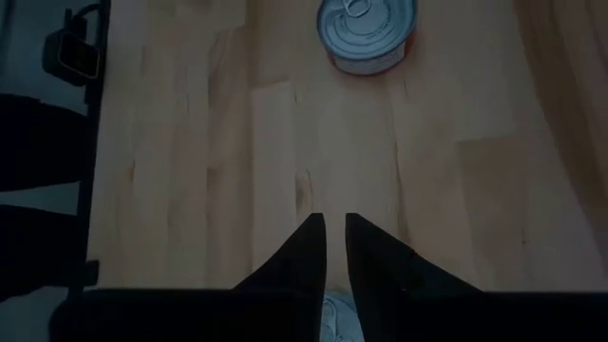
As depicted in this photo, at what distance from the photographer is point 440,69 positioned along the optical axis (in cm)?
26.7

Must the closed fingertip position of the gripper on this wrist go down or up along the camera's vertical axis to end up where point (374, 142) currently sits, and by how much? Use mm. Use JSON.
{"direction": "up", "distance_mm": 45}

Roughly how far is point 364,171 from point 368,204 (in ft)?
0.095

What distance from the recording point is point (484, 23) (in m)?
0.264

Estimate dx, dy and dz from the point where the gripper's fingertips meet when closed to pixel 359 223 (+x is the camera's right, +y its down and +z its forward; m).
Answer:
(0.006, -0.003, -0.015)

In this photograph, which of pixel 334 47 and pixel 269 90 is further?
pixel 269 90

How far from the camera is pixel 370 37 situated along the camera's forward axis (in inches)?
10.15

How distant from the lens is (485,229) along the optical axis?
0.233 m

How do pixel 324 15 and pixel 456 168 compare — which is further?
pixel 324 15

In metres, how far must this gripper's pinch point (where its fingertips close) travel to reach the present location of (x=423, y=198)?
0.165

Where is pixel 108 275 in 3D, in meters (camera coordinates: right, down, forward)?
(-0.205, 0.108, 0.319)

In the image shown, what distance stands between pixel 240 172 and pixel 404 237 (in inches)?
6.34

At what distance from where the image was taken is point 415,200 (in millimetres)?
252

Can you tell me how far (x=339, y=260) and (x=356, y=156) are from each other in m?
0.091

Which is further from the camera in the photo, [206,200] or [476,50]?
[206,200]

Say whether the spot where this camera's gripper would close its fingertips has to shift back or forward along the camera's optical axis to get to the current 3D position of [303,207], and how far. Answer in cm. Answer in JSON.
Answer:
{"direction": "forward", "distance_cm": 16.8}

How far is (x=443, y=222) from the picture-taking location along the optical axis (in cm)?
24.2

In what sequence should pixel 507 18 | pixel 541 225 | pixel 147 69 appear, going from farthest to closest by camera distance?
pixel 147 69 > pixel 507 18 > pixel 541 225

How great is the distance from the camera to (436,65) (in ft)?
0.882

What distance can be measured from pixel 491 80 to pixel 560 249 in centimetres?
13.9

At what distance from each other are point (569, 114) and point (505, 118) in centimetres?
4.3

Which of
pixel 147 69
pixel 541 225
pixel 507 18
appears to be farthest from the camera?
pixel 147 69

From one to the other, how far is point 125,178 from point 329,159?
22.9 cm

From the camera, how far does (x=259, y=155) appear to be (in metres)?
0.299

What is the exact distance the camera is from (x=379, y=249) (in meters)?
0.075

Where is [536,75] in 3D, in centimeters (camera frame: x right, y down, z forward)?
(18.5, -7.8, 24.5)

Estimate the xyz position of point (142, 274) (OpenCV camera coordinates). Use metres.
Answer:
(-0.165, 0.102, 0.309)
